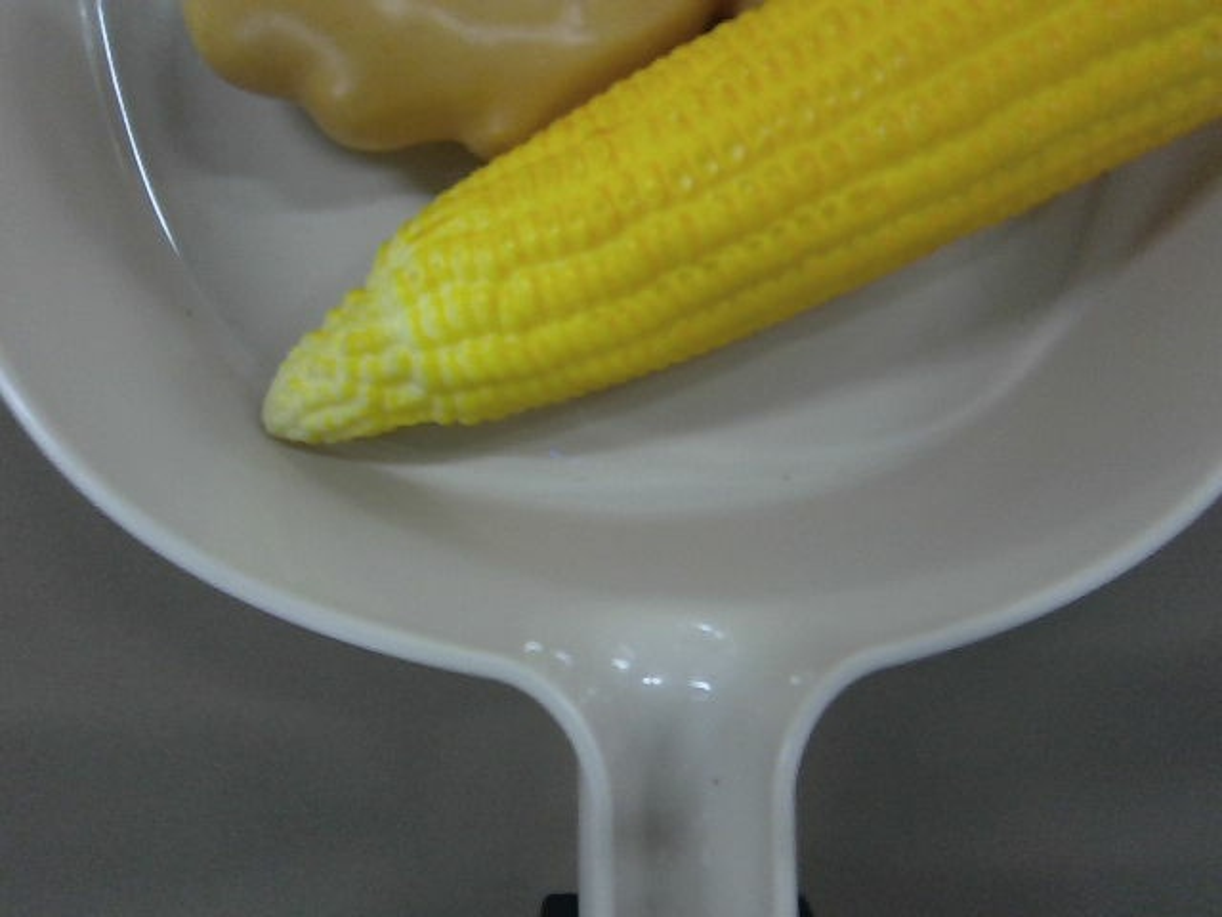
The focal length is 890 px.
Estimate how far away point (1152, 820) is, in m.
0.220
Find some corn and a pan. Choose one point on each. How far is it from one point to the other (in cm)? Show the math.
Corn: at (821, 142), depth ~ 13.8 cm
Pan: at (680, 553), depth ~ 17.0 cm
Offset across the image ~ 7.0 cm
Depth offset = 17.0 - 13.8 = 3.2 cm
Distance = sqrt(offset across the image**2 + depth offset**2) = sqrt(7.0**2 + 3.2**2) = 7.7 cm
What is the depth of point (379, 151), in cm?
17.2
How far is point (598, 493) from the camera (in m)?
0.181
